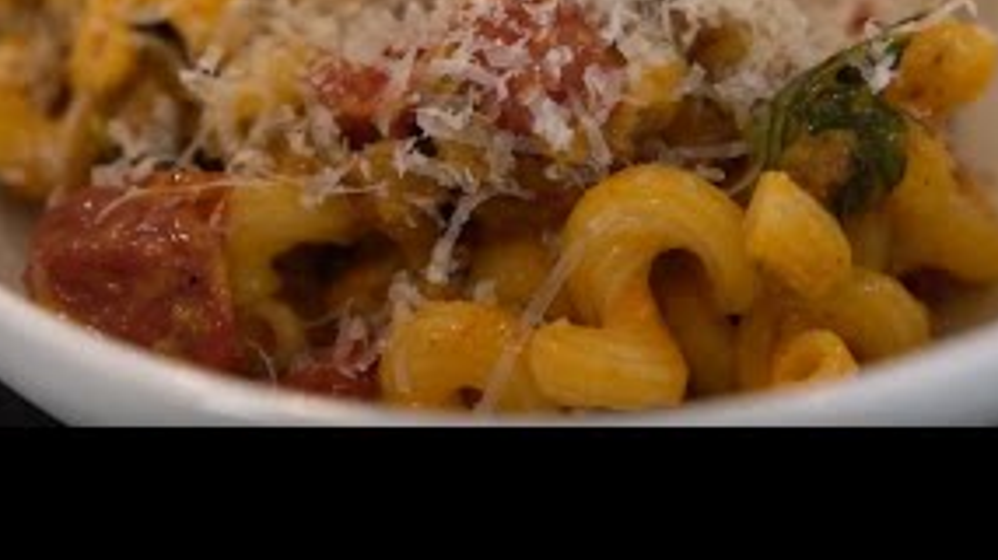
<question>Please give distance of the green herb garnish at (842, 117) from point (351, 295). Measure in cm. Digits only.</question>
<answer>6.5</answer>
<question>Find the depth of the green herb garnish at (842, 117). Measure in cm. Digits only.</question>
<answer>32.2</answer>
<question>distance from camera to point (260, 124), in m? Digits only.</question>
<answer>0.335</answer>
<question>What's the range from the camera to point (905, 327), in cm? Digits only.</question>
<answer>32.1</answer>
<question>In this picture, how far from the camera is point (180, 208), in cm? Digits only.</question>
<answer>32.9</answer>
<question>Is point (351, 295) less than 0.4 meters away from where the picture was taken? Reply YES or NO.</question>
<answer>YES.</answer>
